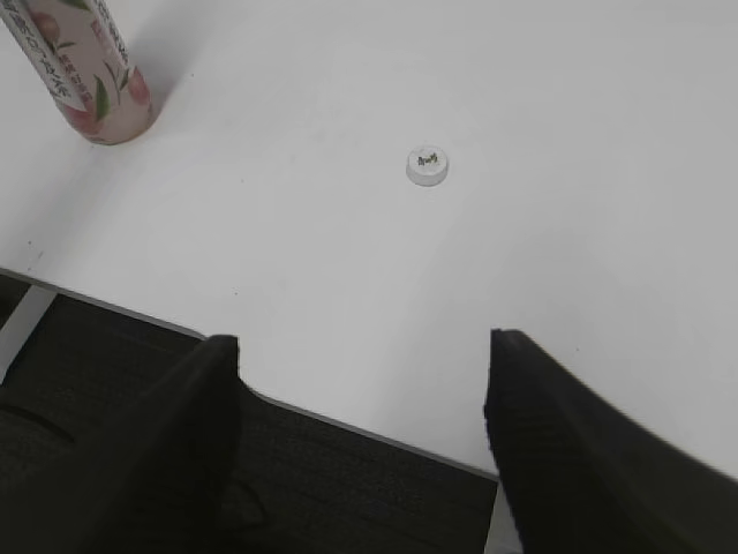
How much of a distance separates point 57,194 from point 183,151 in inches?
3.62

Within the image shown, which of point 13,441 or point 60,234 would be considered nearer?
point 60,234

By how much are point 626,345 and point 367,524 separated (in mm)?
753

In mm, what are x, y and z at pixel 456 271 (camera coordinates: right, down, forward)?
(55, 10, 368)

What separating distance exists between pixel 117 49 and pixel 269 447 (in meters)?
0.808

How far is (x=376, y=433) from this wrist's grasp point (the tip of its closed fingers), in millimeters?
215

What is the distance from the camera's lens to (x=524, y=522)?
0.330 ft

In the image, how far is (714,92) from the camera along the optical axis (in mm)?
431

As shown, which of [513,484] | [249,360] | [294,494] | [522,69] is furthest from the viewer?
[294,494]

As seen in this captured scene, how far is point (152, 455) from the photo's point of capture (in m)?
0.076

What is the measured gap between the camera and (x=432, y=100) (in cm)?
43.6

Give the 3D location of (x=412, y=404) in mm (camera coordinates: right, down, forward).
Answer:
(24, 86, 329)

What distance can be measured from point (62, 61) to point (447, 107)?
0.262m

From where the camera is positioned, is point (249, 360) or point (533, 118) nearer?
point (249, 360)

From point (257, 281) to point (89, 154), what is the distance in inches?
6.71

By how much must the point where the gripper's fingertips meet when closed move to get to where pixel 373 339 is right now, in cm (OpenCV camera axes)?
(0.2, 2.6, 22.7)

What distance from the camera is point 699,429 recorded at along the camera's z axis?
0.319 meters

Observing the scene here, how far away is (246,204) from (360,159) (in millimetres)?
88

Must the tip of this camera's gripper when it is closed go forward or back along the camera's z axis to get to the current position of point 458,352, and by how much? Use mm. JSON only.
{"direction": "forward", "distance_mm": 222}

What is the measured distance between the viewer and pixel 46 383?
1094 millimetres

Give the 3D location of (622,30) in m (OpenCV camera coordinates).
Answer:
(0.204, -0.183, 0.464)

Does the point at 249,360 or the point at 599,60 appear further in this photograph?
the point at 599,60

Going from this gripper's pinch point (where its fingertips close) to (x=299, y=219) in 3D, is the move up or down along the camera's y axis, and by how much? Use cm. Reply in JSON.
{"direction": "up", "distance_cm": 5.0}

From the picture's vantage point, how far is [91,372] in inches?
43.41

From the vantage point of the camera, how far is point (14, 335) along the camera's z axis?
1.127m

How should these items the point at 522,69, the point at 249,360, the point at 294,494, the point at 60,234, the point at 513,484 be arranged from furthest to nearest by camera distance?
1. the point at 294,494
2. the point at 522,69
3. the point at 60,234
4. the point at 249,360
5. the point at 513,484

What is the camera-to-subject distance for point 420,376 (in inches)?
13.25
